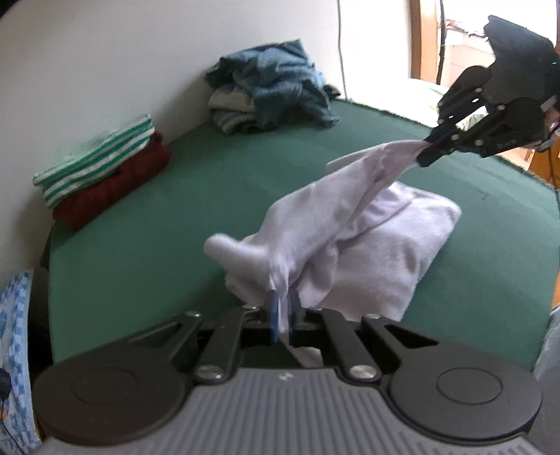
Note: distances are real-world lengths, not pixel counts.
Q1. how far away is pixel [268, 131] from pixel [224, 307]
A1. Taking depth into account, pixel [224, 307] and pixel [268, 131] are 39.2 centimetres apart.

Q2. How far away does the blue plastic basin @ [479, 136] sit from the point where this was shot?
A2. I can't tell, because I don't see any blue plastic basin.

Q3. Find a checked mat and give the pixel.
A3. I don't see a checked mat.

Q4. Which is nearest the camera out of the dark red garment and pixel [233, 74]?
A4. Looking at the dark red garment and pixel [233, 74], what sits nearer the lens is the dark red garment.

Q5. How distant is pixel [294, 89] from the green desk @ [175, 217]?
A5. Taking depth into account, the green desk @ [175, 217] and pixel [294, 89] are 34.9 centimetres apart.

